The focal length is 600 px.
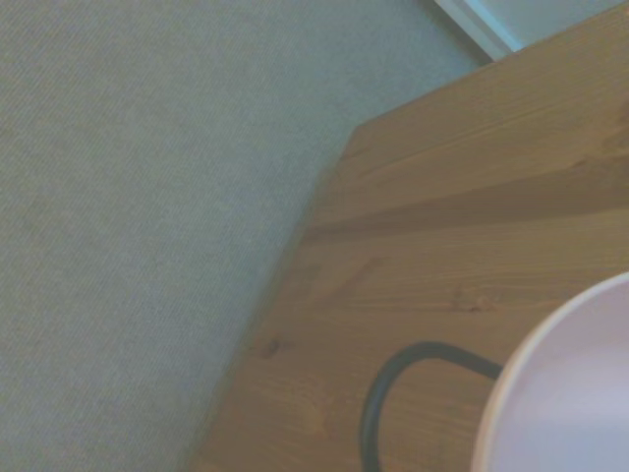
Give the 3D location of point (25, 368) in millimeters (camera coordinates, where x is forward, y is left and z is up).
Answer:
(540, 254, -115)

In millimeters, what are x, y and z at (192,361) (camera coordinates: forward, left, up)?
(610, 121, -123)

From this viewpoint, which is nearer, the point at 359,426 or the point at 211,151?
the point at 359,426

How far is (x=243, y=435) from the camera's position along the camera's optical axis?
475 millimetres

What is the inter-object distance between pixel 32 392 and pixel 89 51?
1.063ft

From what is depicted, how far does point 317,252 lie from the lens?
0.551m

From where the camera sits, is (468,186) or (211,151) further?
(211,151)

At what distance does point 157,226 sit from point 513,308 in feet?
1.278

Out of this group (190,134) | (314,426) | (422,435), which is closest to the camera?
(422,435)

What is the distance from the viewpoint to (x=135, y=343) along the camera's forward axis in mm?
586

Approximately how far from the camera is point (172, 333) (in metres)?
0.603

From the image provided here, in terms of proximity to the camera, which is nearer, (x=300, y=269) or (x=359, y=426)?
(x=359, y=426)

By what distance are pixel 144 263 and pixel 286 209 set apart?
0.167 m

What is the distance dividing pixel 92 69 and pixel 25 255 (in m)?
0.190

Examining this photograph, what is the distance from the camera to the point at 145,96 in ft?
2.009

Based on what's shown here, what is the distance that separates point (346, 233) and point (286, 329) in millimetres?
98

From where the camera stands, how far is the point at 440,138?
483mm

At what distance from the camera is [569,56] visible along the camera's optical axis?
0.404m

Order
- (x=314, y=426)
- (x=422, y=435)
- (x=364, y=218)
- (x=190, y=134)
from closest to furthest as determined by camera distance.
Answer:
(x=422, y=435), (x=314, y=426), (x=364, y=218), (x=190, y=134)

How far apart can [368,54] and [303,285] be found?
1.157 feet

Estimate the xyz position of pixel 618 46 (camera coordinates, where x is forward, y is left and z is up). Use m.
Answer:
(0.368, -0.185, 0.117)

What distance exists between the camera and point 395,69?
76.8 centimetres

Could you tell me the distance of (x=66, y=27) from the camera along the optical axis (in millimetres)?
582
